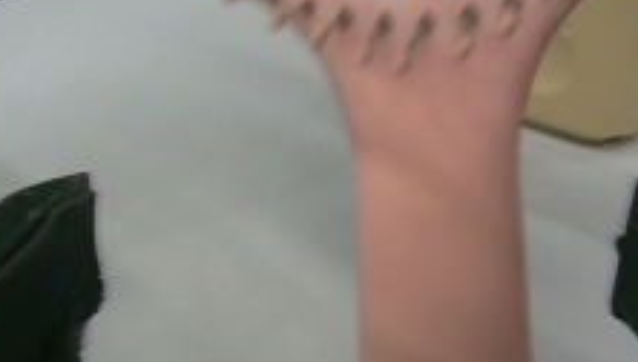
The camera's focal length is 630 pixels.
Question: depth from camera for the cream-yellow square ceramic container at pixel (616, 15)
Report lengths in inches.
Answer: approximately 8.9 in

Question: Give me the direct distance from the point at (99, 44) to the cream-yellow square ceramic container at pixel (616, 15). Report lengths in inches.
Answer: approximately 12.6 in

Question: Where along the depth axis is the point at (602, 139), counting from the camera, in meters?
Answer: approximately 0.264 m

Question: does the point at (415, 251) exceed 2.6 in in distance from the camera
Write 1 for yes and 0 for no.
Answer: 1

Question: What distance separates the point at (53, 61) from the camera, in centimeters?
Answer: approximately 40.8 cm

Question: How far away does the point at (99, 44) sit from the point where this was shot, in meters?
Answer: approximately 0.417 m

